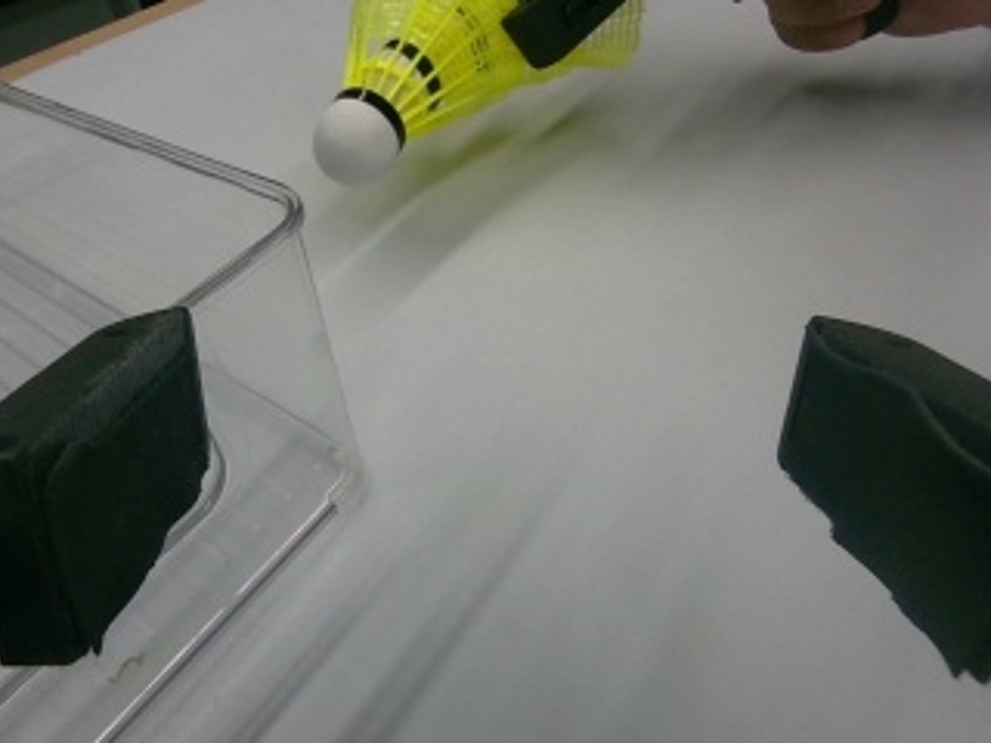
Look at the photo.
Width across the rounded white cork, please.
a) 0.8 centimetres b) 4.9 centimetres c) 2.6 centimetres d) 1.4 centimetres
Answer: c) 2.6 centimetres
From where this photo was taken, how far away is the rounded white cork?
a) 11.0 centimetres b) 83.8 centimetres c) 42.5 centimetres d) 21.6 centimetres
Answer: d) 21.6 centimetres
